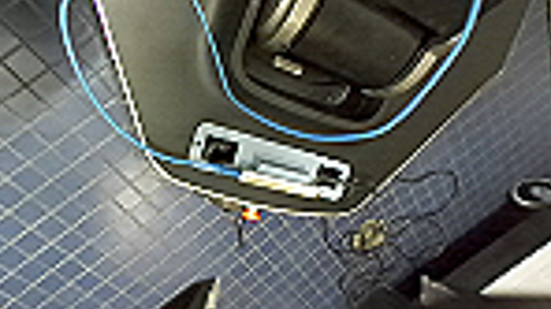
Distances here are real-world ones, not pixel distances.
The spot at [374, 117] and the spot at [523, 228] are 95.2 centimetres apart.
The depth at the spot at [374, 117] is 43.8 centimetres.
The spot at [523, 228] appears at a camera distance of 107.0 centimetres.
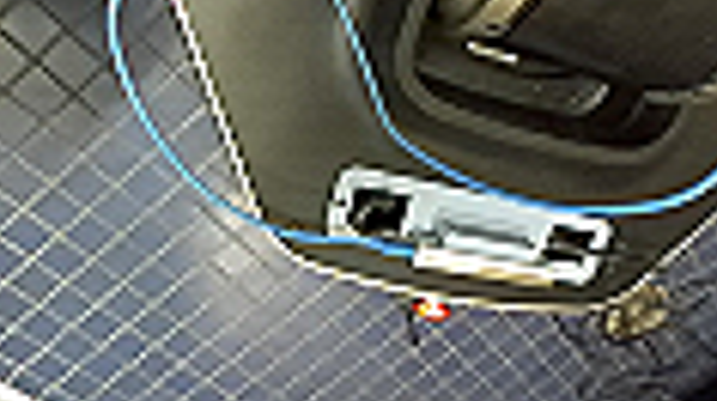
The spot at [391, 367] and the spot at [397, 191] are 60.4 centimetres apart.
The depth at the spot at [57, 167] is 65.5 centimetres.
The spot at [397, 191] appears at a camera distance of 37.8 centimetres.
